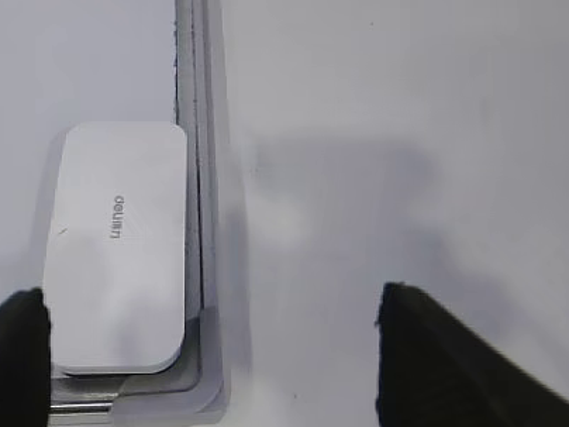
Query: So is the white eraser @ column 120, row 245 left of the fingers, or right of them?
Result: left
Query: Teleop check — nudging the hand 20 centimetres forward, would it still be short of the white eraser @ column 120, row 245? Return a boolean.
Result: false
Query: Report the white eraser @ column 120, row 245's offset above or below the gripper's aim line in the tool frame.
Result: down: 7.5 centimetres
